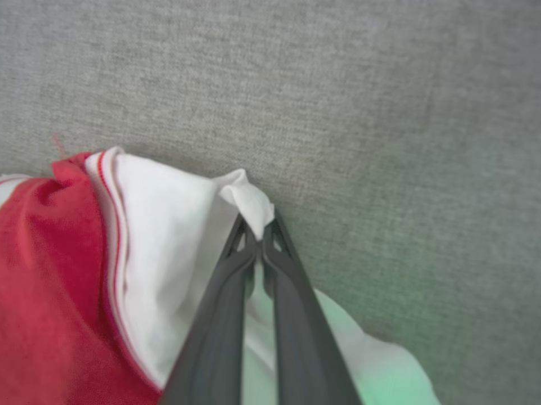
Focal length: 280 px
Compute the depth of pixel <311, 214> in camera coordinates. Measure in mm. 94 mm
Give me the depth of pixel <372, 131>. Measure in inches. 3.5 in
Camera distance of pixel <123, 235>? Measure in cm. 8.4 cm
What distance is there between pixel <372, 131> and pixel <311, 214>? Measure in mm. 33 mm
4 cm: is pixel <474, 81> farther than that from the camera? yep
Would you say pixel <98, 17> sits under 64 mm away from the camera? nope
